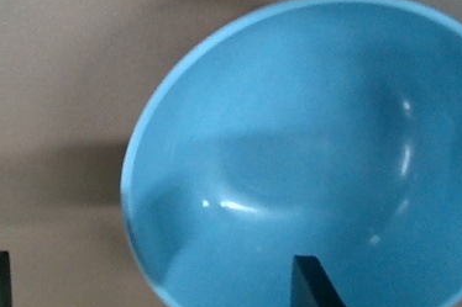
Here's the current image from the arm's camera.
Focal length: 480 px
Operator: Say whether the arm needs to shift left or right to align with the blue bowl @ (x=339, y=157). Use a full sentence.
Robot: The side of the gripper that the blue bowl @ (x=339, y=157) is on is the right.
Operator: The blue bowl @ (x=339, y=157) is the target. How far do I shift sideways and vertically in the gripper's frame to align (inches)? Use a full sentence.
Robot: The in-plane displacement from the gripper axis to the blue bowl @ (x=339, y=157) amounts to 3.1in right and 1.3in up.
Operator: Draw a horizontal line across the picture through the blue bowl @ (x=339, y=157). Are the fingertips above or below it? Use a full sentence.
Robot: In the picture, the fingertips are below the blue bowl @ (x=339, y=157).
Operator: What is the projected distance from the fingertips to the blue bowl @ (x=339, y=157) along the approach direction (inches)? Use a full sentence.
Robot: The axial distance from the jaws to the blue bowl @ (x=339, y=157) is 1.7in.
